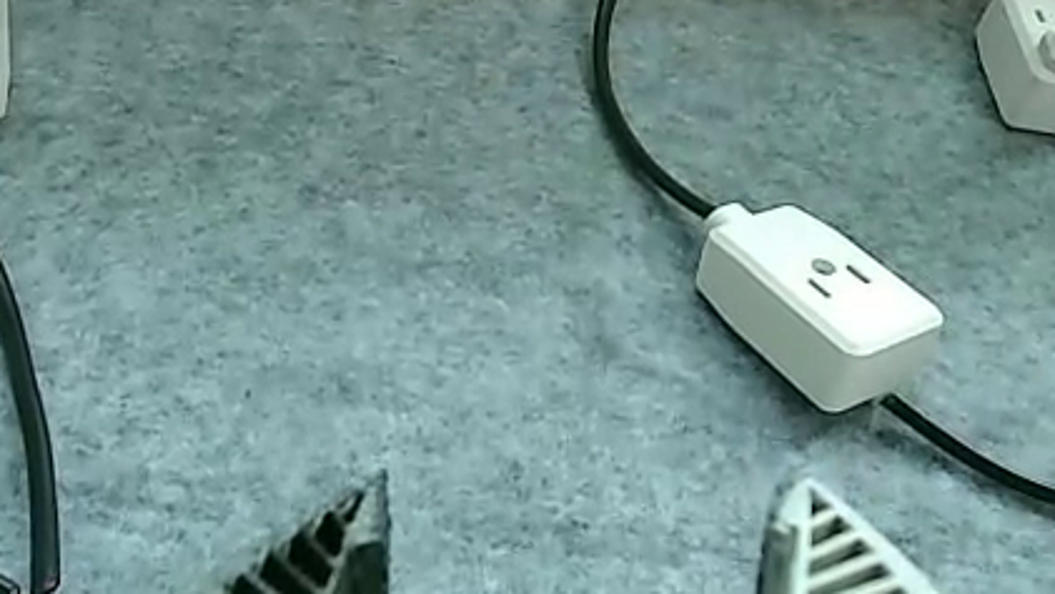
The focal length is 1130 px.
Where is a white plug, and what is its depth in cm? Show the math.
Position in the image: (805, 297)
Edge pixels: (707, 224), (909, 381)
Apparent size = √((909 - 707)² + (381 - 224)²) = 256 px
Real size ≈ 5.6 cm
Depth = focal length · real size / apparent size = 1130 · 5.6 / 256 = 24.7 cm
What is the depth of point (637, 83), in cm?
32.2
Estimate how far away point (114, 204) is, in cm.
26.2
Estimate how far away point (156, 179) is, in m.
0.270
